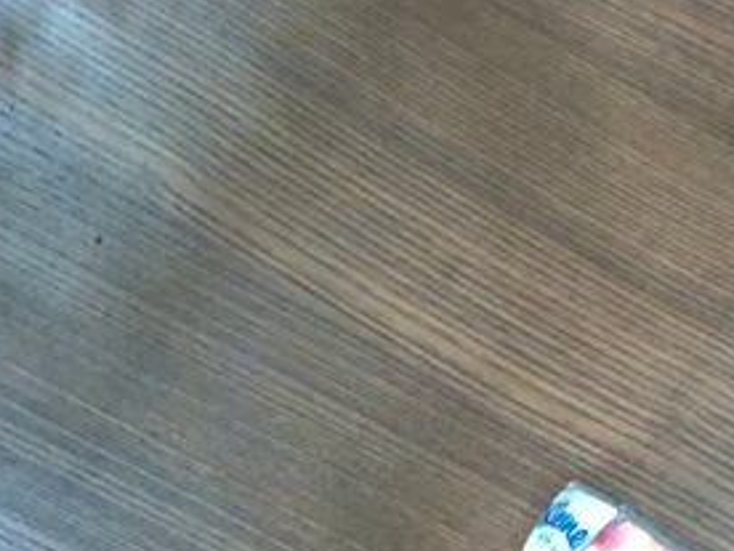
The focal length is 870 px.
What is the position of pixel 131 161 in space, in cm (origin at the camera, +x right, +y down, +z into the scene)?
(-6.7, -3.3, 24.6)

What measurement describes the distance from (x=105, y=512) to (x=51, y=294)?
0.06 meters

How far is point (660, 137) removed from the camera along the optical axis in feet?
0.82

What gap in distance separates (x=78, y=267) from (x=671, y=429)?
0.567ft

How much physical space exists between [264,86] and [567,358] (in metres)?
0.12

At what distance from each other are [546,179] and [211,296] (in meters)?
0.10

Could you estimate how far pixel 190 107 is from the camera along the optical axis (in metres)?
0.25

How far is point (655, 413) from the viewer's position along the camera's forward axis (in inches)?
9.62

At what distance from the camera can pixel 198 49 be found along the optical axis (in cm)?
24.9

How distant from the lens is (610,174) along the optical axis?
0.816ft

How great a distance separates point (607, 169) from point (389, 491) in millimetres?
111

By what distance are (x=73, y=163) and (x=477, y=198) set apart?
0.12m

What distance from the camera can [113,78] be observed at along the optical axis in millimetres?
248

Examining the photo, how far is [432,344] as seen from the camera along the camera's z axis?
244mm

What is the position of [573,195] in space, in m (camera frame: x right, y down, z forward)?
(0.060, -0.023, 0.248)

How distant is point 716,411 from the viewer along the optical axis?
0.803ft

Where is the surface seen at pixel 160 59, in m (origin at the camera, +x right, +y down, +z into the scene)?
(-0.059, -0.062, 0.248)

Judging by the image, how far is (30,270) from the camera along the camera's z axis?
0.24 m
